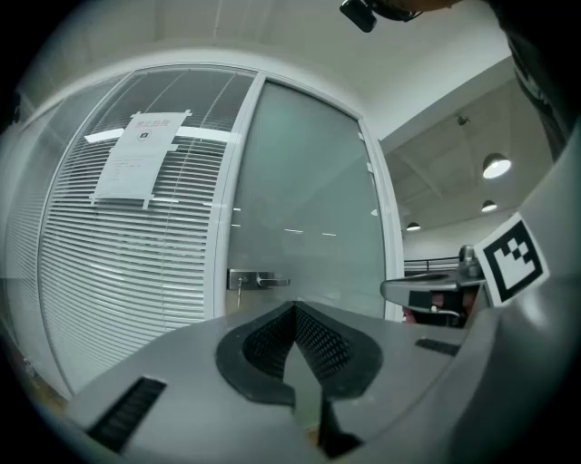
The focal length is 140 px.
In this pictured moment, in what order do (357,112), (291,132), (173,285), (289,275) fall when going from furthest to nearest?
(357,112), (291,132), (289,275), (173,285)

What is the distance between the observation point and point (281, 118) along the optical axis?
0.646 meters

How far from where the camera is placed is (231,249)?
45.0cm

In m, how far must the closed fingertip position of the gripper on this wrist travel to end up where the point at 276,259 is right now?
0.401

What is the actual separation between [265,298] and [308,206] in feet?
1.355

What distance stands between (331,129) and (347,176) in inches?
14.73

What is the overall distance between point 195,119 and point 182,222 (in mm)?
489

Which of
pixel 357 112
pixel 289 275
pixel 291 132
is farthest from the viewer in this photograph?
pixel 357 112

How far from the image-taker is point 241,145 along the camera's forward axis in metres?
0.486

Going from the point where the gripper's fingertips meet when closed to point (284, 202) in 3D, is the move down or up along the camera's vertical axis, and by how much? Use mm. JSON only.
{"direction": "up", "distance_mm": 174}

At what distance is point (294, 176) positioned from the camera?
1.961ft

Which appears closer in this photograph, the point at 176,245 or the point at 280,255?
the point at 176,245

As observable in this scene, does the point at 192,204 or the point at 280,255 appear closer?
the point at 192,204

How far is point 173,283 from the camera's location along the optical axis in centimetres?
32.7

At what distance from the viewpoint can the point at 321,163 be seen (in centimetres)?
67.1

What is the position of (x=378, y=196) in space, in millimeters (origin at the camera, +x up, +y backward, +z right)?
(227, -775, 550)

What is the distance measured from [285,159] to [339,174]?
314 millimetres

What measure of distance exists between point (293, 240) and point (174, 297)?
0.458 m

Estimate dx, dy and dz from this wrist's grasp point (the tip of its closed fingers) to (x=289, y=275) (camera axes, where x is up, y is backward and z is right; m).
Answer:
(-0.115, -0.396, -0.018)

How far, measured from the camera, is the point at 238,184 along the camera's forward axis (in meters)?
0.500

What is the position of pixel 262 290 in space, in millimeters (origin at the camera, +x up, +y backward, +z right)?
(-210, -461, -103)

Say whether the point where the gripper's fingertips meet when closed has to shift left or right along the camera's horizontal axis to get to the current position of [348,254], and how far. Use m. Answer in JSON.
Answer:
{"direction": "right", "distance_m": 0.261}

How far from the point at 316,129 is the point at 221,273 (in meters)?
0.904

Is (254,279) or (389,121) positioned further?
(389,121)

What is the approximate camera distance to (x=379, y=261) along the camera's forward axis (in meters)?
0.691

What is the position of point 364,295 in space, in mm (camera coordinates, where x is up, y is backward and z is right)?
(-327, -612, 370)

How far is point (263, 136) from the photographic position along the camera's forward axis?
1.914 feet
